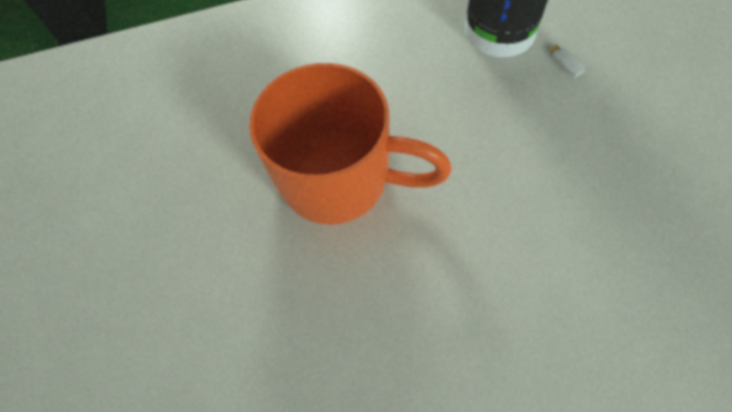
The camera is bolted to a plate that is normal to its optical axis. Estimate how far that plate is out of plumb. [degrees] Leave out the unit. 65
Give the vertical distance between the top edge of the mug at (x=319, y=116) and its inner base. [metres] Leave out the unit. 0.071
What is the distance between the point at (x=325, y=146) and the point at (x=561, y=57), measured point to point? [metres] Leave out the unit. 0.203
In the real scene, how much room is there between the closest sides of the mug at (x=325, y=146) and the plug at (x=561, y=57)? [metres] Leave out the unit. 0.153
